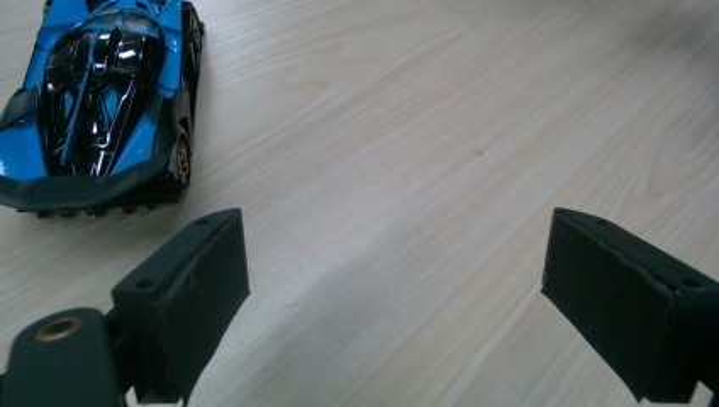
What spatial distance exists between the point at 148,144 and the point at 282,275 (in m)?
0.073

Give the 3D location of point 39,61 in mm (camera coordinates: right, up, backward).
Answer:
(-142, 63, -162)

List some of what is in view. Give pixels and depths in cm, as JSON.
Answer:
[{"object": "car", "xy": [97, 94], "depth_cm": 14.8}]

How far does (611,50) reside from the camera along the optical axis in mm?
275

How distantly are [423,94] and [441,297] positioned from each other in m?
0.123

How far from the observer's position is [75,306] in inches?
5.39

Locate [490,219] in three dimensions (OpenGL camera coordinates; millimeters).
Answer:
(65, -8, -183)

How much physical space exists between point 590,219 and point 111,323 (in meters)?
0.099

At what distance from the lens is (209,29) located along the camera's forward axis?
0.223 meters

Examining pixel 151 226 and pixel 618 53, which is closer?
pixel 151 226

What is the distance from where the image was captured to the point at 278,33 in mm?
230

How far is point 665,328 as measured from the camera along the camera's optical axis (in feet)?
0.202

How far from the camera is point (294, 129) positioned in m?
0.194

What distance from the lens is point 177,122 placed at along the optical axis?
0.516 feet

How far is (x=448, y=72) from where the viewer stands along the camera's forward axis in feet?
0.770

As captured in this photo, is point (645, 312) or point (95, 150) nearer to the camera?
point (645, 312)

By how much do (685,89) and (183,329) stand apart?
347mm

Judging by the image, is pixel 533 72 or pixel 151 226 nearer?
pixel 151 226
